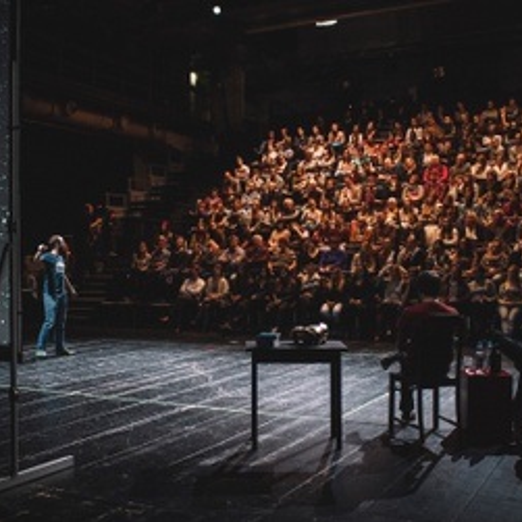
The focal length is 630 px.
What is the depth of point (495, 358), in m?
4.086
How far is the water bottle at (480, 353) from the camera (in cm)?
428.9
